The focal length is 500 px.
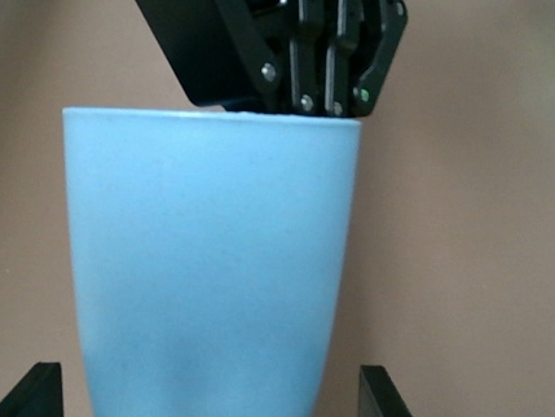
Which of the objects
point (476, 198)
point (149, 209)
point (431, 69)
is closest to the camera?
point (149, 209)

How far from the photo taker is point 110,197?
0.110 meters

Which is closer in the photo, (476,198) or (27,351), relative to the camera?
(27,351)

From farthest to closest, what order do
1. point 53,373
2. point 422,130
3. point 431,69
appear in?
point 431,69, point 422,130, point 53,373

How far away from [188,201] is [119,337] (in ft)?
0.131

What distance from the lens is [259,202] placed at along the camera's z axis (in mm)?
113

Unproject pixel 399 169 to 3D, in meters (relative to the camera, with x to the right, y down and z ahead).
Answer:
(0.138, -0.046, 0.580)

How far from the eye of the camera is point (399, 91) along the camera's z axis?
0.643 m

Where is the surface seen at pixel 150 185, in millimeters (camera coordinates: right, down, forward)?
(-28, -5, 107)

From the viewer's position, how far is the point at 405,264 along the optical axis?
0.518 metres

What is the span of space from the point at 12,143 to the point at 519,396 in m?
0.590

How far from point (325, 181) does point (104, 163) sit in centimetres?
5.2

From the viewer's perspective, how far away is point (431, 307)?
0.495m

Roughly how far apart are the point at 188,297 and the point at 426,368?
0.400 m

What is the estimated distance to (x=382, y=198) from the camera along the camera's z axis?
558mm

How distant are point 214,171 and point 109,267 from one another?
0.035 meters

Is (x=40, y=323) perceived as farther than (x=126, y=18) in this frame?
No

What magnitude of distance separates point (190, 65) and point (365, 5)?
72 millimetres

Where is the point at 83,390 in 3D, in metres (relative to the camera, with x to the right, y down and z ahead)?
(-0.172, 0.161, 0.439)

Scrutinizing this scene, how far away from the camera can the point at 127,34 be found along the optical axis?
2.223ft

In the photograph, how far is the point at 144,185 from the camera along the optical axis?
10.7 cm

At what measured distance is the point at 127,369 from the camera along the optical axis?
0.406ft

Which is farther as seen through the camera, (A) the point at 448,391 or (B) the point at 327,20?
(A) the point at 448,391
